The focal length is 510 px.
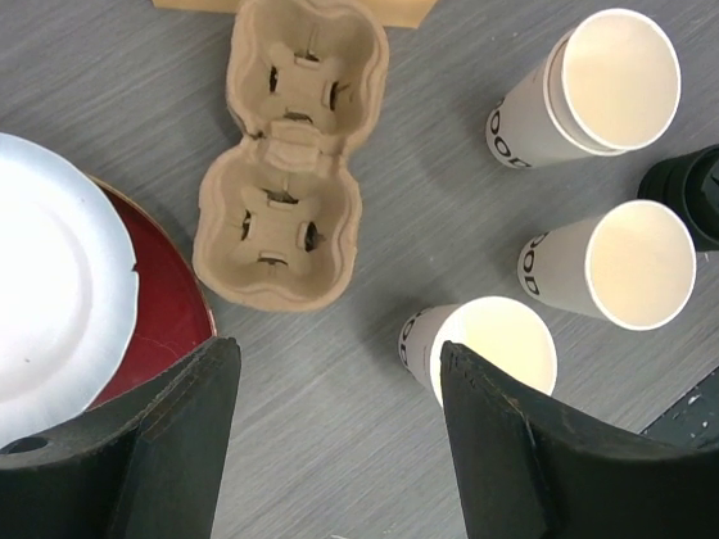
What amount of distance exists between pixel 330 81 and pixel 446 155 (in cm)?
11.7

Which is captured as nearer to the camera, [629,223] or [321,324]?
[629,223]

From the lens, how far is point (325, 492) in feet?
1.324

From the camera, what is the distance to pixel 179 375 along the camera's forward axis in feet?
0.356

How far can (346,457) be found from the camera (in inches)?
16.05

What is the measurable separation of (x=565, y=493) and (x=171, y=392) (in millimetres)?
72

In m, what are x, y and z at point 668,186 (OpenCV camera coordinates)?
(0.265, -0.071, 0.437)

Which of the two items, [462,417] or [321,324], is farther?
[321,324]

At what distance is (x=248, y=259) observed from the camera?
0.356m

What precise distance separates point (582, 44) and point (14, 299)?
41.7 centimetres

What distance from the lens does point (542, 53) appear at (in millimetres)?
453

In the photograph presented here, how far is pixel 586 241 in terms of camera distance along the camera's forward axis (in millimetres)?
338

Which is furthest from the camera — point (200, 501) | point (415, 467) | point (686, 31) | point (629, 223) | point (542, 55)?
point (686, 31)

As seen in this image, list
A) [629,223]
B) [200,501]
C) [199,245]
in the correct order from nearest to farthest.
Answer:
[200,501], [199,245], [629,223]

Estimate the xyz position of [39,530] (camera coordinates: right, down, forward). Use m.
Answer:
(-0.036, 0.029, 0.054)

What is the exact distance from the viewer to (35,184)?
325 millimetres

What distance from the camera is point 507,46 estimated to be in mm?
446

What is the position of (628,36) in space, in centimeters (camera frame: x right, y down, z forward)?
(17.4, -15.0, 33.1)

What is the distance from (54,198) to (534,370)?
1.101 ft

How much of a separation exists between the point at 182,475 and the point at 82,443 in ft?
0.098

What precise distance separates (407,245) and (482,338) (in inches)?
4.85

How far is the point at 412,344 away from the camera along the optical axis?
36.5cm

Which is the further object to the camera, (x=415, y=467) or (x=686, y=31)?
(x=686, y=31)
